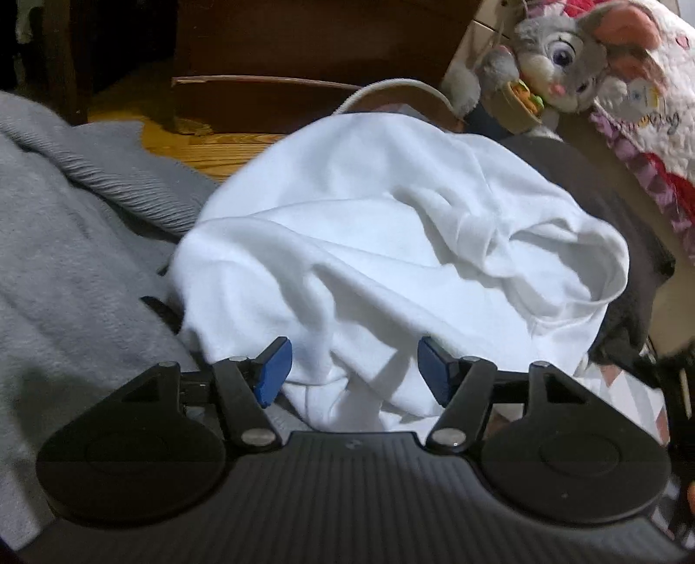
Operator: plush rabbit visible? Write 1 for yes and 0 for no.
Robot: 1
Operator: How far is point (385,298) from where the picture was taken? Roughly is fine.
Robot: 16 cm
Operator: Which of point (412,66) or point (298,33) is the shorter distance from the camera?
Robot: point (298,33)
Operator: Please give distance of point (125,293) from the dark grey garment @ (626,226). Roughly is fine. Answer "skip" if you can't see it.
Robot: 48 cm
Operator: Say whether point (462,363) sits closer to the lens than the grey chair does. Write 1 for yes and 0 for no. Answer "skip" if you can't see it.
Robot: skip
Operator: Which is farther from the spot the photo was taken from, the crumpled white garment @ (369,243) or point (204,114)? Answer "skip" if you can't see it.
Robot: point (204,114)
